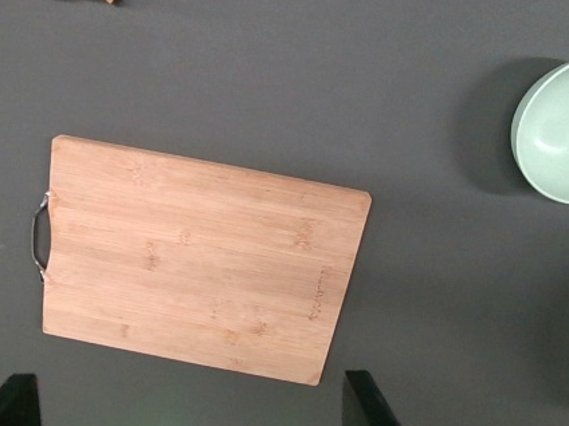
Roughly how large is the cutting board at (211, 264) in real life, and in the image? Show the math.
Actual size: about 32.5 cm
Endpoints: (51, 233), (345, 290)
Size in pixels = sqrt((345 - 51)^2 + (290 - 233)^2) = 299 px
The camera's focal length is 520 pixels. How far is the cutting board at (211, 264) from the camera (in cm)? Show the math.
Depth = focal length * actual size / size in pixels = 520 * 32.5 / 299 = 56.5 cm
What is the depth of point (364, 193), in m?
0.525
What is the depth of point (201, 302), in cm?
58.0
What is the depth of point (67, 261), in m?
0.577
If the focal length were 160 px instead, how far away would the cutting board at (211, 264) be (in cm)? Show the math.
Depth = focal length * actual size / size in pixels = 160 * 32.5 / 299 = 17.4 cm
